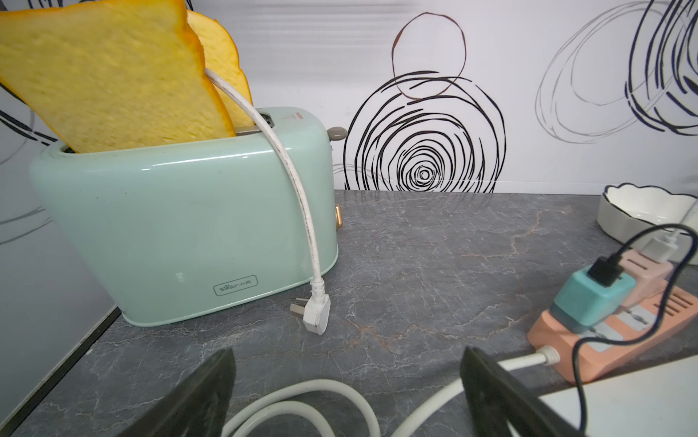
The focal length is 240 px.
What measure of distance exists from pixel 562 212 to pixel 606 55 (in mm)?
241

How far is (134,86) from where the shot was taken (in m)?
0.155

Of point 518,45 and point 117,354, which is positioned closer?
point 117,354

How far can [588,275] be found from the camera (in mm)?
191

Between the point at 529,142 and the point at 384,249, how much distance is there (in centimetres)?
36.2

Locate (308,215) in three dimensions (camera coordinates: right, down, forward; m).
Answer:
(-0.031, -0.004, 0.202)

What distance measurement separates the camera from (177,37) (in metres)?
0.146

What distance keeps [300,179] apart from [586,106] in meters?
0.535

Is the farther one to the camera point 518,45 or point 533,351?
point 518,45

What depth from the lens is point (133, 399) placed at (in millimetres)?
197

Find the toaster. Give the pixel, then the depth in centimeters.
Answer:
(189, 211), 18.7 centimeters

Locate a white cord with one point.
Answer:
(301, 388)

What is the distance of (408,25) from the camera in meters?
0.387

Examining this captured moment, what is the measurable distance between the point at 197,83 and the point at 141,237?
0.115m

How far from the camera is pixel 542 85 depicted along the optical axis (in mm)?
413

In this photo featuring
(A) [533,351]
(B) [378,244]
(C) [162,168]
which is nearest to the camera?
(C) [162,168]

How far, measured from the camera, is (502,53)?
0.396 m

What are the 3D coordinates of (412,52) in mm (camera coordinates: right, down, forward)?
(111, -261, 404)

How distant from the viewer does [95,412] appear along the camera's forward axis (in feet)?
0.626
